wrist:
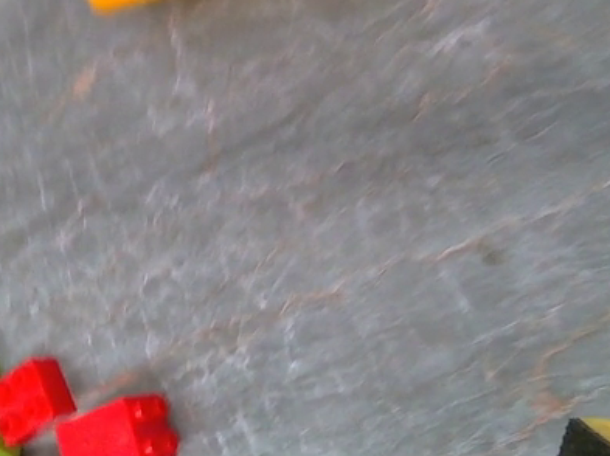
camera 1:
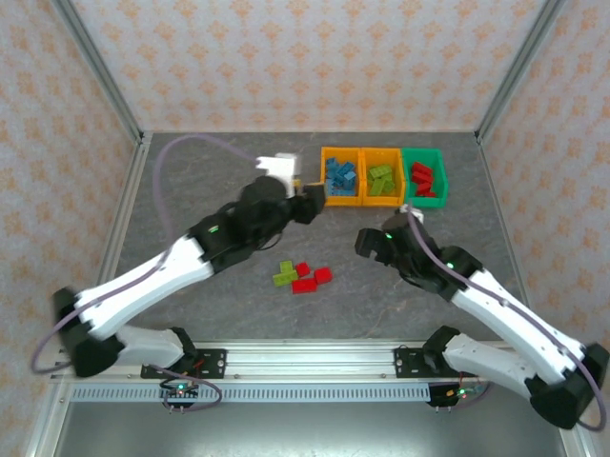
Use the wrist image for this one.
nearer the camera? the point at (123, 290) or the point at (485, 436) The point at (485, 436)
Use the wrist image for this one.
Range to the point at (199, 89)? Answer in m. 0.317 m
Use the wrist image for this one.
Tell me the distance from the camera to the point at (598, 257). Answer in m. 0.251 m
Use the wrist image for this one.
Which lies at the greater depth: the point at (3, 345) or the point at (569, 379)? The point at (3, 345)
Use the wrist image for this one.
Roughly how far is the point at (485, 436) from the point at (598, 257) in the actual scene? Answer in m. 0.085 m
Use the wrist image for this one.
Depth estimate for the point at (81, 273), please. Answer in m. 0.314 m
